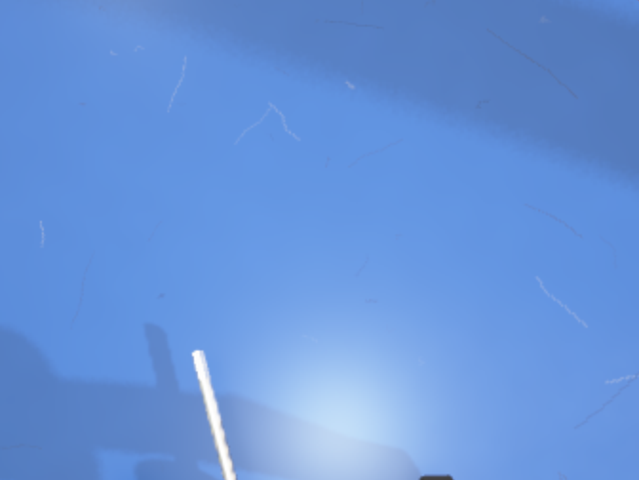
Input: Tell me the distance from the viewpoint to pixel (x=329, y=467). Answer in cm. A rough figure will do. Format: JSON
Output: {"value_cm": 16}
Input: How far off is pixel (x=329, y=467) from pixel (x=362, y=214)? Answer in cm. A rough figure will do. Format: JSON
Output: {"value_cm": 9}
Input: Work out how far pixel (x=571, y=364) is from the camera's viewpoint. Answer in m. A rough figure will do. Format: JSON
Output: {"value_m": 0.17}
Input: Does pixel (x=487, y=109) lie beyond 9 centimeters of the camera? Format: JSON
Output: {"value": true}
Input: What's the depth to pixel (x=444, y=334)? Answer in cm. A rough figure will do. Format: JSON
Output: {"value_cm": 18}
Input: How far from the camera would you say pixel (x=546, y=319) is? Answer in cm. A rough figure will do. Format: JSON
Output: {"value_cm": 18}
